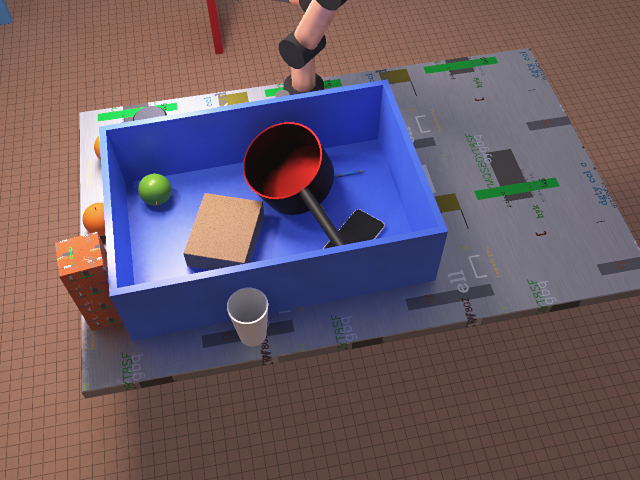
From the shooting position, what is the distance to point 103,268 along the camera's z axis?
1.193 m

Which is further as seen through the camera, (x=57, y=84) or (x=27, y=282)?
(x=57, y=84)

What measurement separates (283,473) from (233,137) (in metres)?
0.871

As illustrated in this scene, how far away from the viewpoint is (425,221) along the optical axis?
134.2 centimetres

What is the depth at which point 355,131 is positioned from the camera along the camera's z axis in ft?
5.143

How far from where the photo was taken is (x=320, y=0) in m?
1.373

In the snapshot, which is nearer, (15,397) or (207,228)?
(207,228)

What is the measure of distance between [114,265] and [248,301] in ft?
0.807

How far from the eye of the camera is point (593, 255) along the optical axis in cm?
142.8

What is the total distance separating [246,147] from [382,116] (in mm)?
304

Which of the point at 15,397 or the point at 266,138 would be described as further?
the point at 15,397

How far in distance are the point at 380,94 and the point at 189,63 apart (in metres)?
1.366

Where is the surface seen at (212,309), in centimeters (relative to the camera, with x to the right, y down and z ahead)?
(-19.9, 12.9, 129.7)

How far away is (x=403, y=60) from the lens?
8.706ft

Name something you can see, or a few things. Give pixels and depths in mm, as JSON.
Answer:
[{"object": "box", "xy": [224, 232], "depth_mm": 1402}]

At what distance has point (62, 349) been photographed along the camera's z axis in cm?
198.9

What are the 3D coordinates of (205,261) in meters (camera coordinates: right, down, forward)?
(-0.226, 0.042, 1.384)

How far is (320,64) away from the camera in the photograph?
8.674 ft
